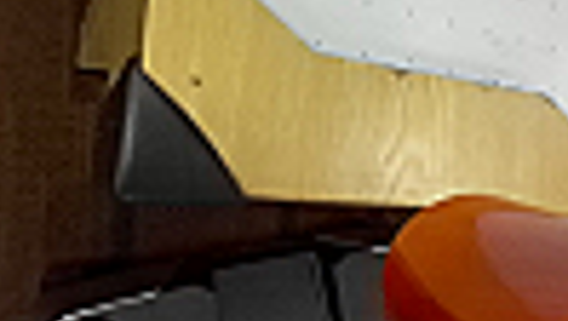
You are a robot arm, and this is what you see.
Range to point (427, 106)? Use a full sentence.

Looking through the camera, point (427, 106) is about 236mm away.

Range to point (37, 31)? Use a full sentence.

Looking through the camera, point (37, 31) is about 892mm away.

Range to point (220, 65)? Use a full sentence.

Looking through the camera, point (220, 65) is about 201mm away.

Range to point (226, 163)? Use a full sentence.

Looking through the camera, point (226, 163) is about 199mm away.

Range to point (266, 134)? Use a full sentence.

Looking through the camera, point (266, 134) is about 205mm away.

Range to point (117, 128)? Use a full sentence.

Looking through the camera, point (117, 128) is about 200mm away.

